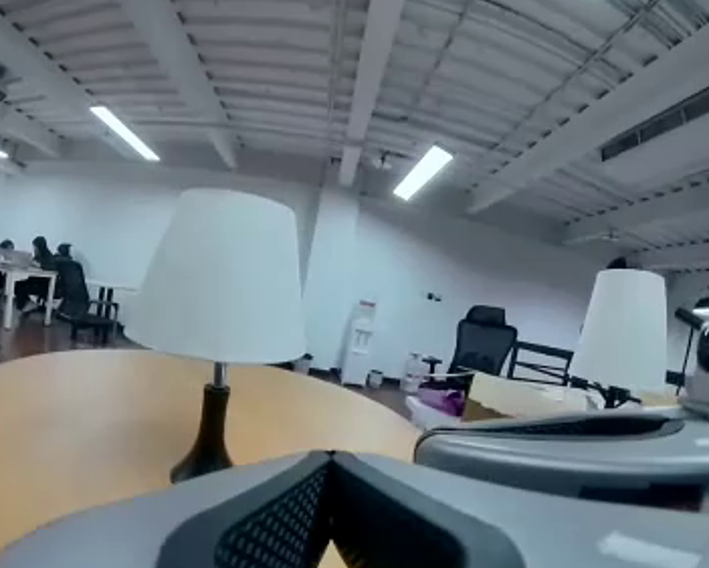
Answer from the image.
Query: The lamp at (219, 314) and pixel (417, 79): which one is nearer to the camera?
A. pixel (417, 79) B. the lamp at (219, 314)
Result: B
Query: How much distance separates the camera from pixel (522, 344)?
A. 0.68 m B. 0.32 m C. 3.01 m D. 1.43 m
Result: C
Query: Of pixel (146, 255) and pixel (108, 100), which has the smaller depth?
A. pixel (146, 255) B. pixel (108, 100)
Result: B
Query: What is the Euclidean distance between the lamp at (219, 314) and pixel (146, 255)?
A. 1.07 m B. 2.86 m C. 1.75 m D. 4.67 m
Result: D
